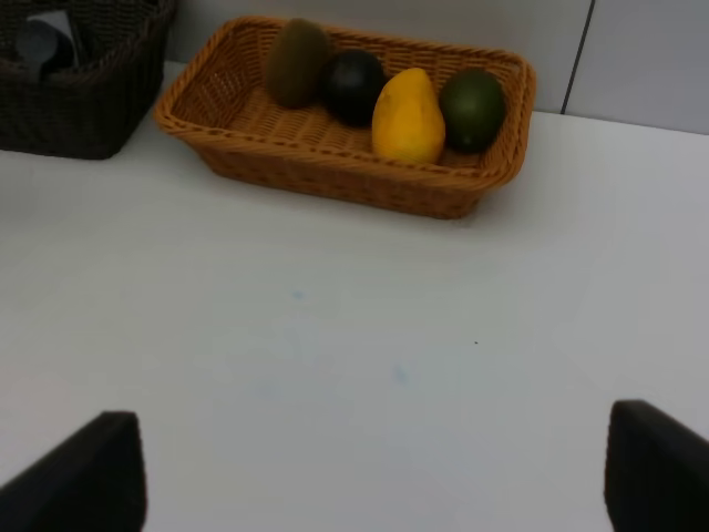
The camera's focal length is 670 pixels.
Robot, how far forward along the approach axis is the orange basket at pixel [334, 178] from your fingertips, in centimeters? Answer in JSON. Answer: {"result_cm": 43.9}
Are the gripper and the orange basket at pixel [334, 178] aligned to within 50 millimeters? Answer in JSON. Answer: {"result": false}
